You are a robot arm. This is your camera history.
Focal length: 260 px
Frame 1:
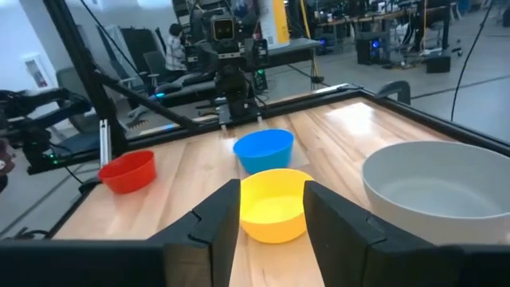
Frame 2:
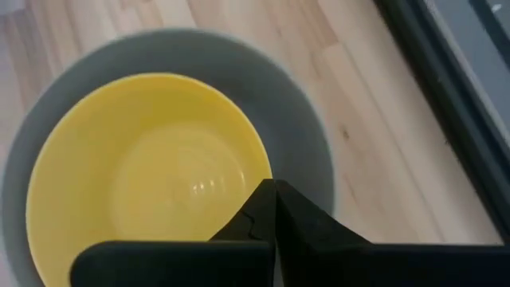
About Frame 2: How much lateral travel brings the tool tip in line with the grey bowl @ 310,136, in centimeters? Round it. 2 to the right
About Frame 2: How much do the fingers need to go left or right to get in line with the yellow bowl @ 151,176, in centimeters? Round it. 7 to the left
